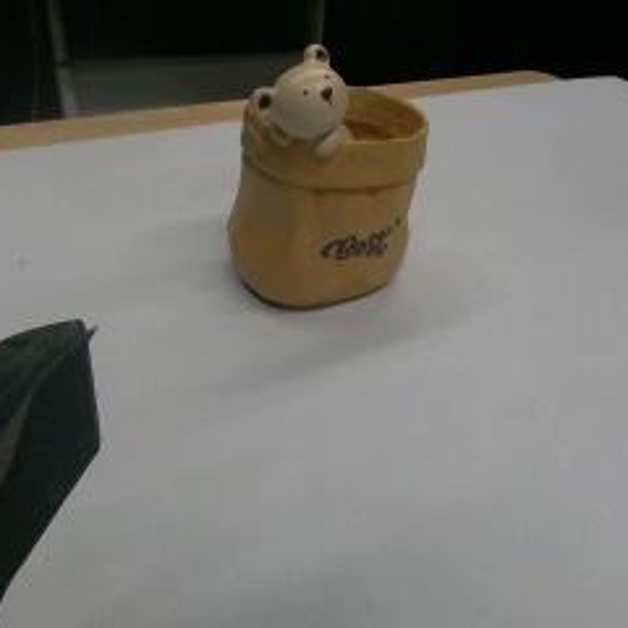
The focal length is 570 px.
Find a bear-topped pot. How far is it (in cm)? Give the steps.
Location: (320, 228)
Edges: (239, 184), (407, 209)
Size in the image = √((407 - 239)² + (209 - 184)²) = 170 px
Real size ≈ 7.2 cm
Depth = focal length · real size / size in the image = 570 · 7.2 / 170 = 24.1 cm
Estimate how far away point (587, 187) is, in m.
0.386
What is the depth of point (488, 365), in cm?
23.5
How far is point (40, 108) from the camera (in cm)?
153.9
